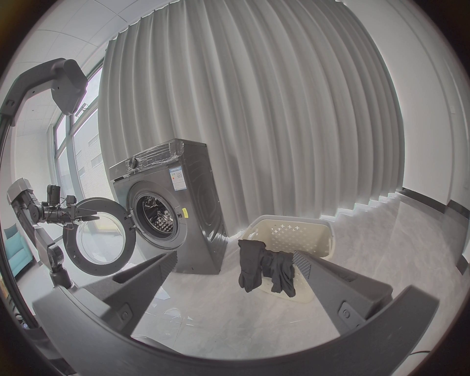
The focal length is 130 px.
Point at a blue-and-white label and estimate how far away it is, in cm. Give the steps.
Location: (177, 175)
Opposite edges: (175, 167), (180, 190)
Apparent size = √((180 − 175)² + (190 − 167)²) = 24 px
Actual size ≈ 11.1 cm
Depth = focal length × actual size ÷ apparent size = 130 × 11.1 ÷ 24 = 60.1 cm
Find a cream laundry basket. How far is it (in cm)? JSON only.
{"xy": [287, 234], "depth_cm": 64.3}
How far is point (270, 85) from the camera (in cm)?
77.2
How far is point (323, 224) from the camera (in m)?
0.507
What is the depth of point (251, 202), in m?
1.040
